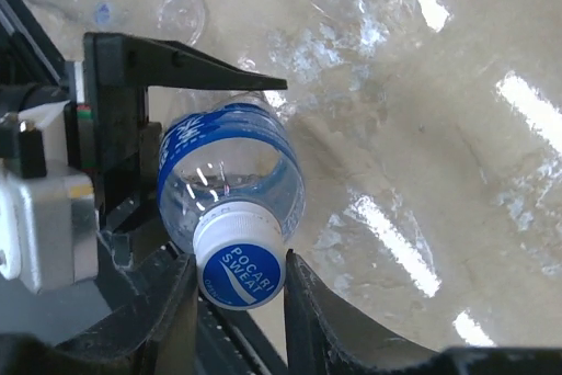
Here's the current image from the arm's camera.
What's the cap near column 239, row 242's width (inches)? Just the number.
1.1
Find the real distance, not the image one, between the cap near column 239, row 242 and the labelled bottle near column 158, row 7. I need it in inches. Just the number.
14.3
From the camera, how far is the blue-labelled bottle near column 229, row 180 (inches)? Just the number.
6.6
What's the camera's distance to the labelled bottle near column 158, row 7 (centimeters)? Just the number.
41.7
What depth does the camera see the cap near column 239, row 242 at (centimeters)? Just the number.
13.0
